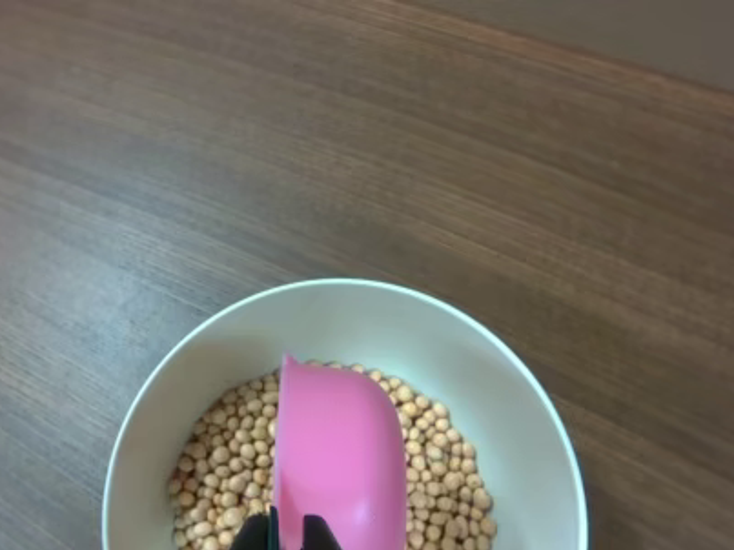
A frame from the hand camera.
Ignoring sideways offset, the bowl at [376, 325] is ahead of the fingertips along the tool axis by 15.8 centimeters.
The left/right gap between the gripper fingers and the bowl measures 3.7 centimeters right.
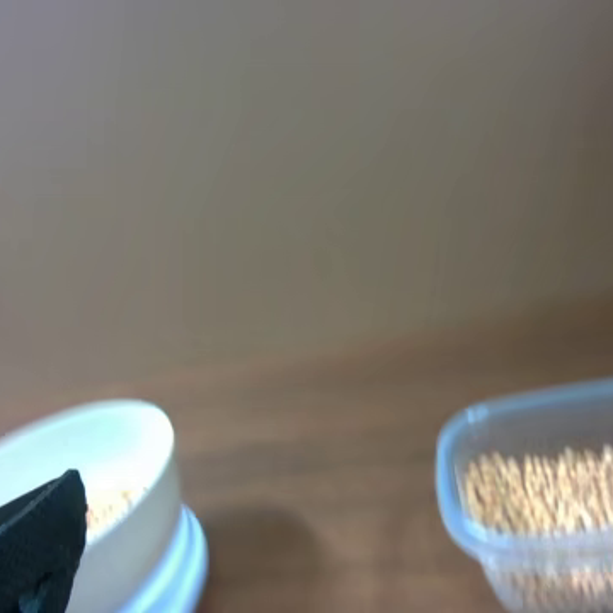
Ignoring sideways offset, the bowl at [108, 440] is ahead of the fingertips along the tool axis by 24.8 centimeters.
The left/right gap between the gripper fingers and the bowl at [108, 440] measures 17.9 centimeters left.
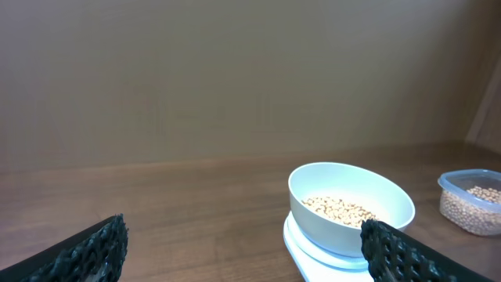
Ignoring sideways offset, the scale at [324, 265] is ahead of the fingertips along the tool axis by 15.4 centimeters.
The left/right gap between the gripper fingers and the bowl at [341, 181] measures 15.4 centimeters right.
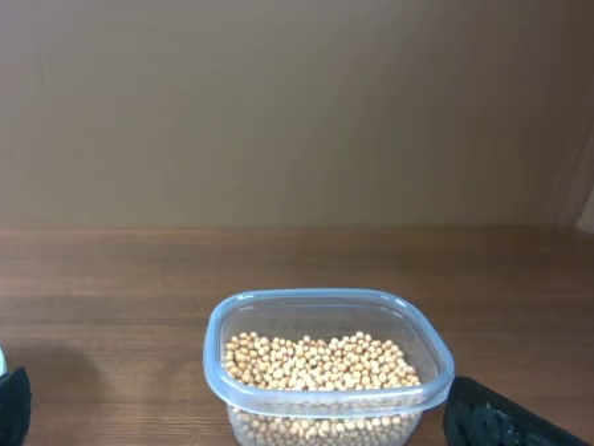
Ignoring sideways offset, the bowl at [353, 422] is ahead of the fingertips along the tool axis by 12.1 centimeters.
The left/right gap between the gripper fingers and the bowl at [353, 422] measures 7.0 centimeters right.
